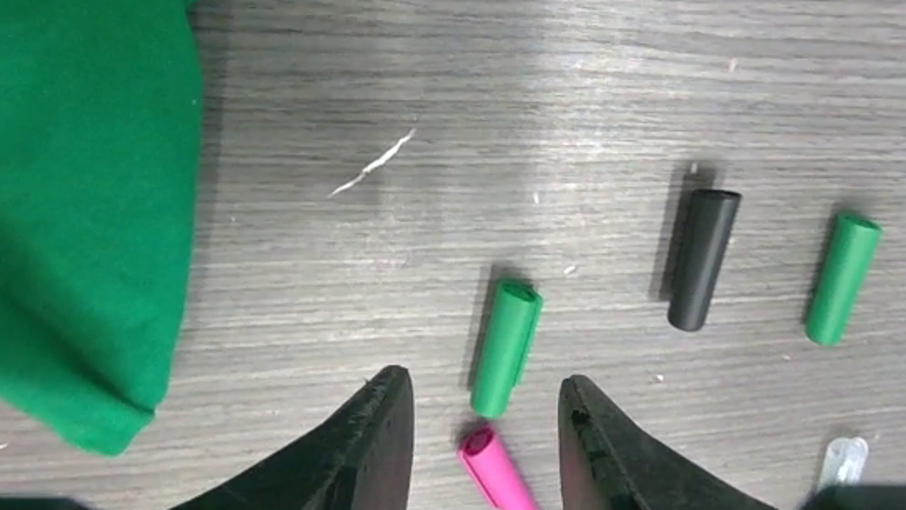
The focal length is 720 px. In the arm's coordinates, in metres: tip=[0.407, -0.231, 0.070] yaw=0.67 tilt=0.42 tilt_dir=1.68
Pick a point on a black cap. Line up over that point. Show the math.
Black cap: pixel (713, 207)
Going straight down, the gripper lands at: (441, 277)
Error right in the picture ≈ 0.069 m
Error up in the picture ≈ 0.019 m
Picture right, in the arm's axes = (cos(yaw), sin(yaw)) = (cos(0.67), sin(0.67)) = (0.784, 0.621)
Picture up, in the arm's axes = (-sin(yaw), cos(yaw)) = (-0.621, 0.784)
Move = error right * picture right + error up * picture up = 0.069 * (0.784, 0.621) + 0.019 * (-0.621, 0.784) = (0.042, 0.058) m
Target = tip + move = (0.407, -0.231) + (0.042, 0.058) = (0.449, -0.173) m
Length of the move = sqrt(0.042^2 + 0.058^2) = 0.072 m
Lined up before the move (within 0.02 m)? 0.072 >= 0.02, so no
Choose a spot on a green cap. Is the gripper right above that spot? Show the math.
Green cap: pixel (517, 310)
Going straight down, the gripper lands at: (441, 277)
Error right in the picture ≈ 0.018 m
Error up in the picture ≈ -0.006 m
Picture right, in the arm's axes = (cos(yaw), sin(yaw)) = (cos(0.67), sin(0.67)) = (0.784, 0.621)
Picture up, in the arm's axes = (-sin(yaw), cos(yaw)) = (-0.621, 0.784)
Move = error right * picture right + error up * picture up = 0.018 * (0.784, 0.621) + (-0.006) * (-0.621, 0.784) = (0.018, 0.006) m
Target = tip + move = (0.407, -0.231) + (0.018, 0.006) = (0.425, -0.225) m
Length of the move = sqrt(0.018^2 + 0.006^2) = 0.019 m
Lined up (within 0.02 m)? 0.019 < 0.02, so yes
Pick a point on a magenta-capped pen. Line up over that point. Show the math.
Magenta-capped pen: pixel (487, 460)
Going straight down, the gripper lands at: (441, 277)
Error right in the picture ≈ 0.010 m
Error up in the picture ≈ -0.059 m
Picture right, in the arm's axes = (cos(yaw), sin(yaw)) = (cos(0.67), sin(0.67)) = (0.784, 0.621)
Picture up, in the arm's axes = (-sin(yaw), cos(yaw)) = (-0.621, 0.784)
Move = error right * picture right + error up * picture up = 0.010 * (0.784, 0.621) + (-0.059) * (-0.621, 0.784) = (0.044, -0.040) m
Target = tip + move = (0.407, -0.231) + (0.044, -0.040) = (0.451, -0.271) m
Length of the move = sqrt(0.044^2 + (-0.040)^2) = 0.059 m
Lined up before the move (within 0.02 m)? 0.059 >= 0.02, so no
